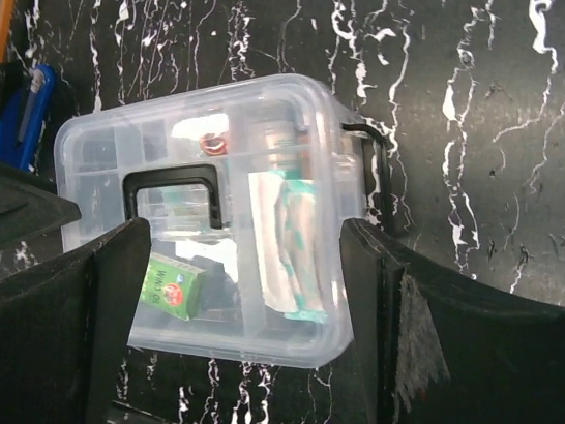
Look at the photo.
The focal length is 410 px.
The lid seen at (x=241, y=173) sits 0.096 m from the gripper's fingertips.
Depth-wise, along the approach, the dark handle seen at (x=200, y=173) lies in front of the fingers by 0.081 m.
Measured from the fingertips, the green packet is 0.146 m away.
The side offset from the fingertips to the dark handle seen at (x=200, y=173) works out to 0.031 m to the left.
